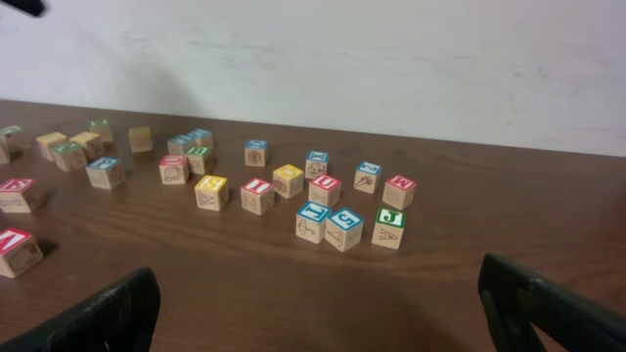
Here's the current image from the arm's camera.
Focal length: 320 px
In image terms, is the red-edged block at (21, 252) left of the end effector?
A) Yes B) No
A
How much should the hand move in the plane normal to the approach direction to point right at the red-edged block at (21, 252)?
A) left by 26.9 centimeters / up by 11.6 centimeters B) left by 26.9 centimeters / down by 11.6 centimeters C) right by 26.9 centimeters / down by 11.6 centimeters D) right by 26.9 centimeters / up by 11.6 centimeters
B
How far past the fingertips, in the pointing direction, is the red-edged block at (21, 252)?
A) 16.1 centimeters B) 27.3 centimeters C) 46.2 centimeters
A
